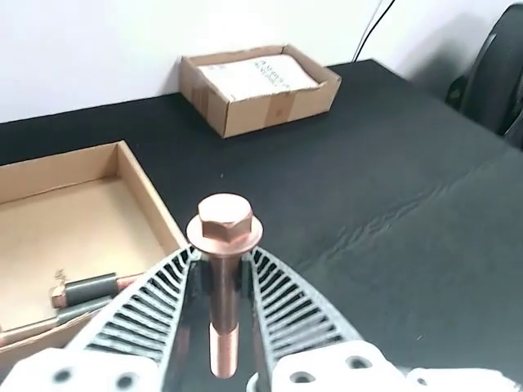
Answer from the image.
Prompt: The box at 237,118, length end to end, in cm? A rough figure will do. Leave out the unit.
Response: 24

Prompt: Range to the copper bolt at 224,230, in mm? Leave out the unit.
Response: 109

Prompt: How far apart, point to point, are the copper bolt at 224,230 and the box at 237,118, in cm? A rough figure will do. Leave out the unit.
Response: 39

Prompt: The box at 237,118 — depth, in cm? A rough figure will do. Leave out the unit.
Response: 48

